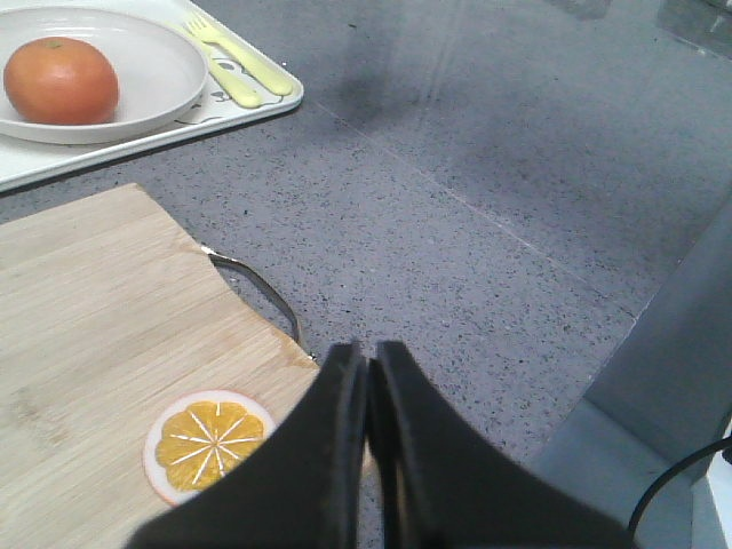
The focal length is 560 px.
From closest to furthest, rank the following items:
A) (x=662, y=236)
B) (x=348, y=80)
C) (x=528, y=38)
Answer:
1. (x=662, y=236)
2. (x=348, y=80)
3. (x=528, y=38)

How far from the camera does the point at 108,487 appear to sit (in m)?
0.23

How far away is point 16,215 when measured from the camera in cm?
35.6

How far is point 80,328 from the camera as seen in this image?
0.29 metres

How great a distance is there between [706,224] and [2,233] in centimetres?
54.5

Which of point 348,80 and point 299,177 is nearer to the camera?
point 299,177

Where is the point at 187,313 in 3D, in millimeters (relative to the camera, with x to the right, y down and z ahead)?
(-98, 35, 305)

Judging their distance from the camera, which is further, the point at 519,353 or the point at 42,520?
the point at 519,353

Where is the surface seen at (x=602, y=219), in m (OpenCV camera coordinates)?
(0.201, -0.026, 0.481)

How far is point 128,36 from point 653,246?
503 millimetres

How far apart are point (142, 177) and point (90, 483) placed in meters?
0.23

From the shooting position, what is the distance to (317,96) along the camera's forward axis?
1.781 feet

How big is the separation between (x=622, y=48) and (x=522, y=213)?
497 millimetres

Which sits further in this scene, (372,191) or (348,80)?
(348,80)

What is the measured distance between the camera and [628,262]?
0.44 meters

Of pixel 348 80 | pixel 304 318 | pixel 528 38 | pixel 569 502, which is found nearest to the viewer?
pixel 569 502

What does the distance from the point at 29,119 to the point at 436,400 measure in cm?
40.5

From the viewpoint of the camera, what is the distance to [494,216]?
45.3 cm

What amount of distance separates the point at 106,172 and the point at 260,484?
1.266 ft

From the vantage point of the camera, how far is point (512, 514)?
61 millimetres

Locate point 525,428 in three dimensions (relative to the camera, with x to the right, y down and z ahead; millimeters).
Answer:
(88, 99, 313)

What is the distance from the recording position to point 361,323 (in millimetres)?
345

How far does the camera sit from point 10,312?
0.28 meters
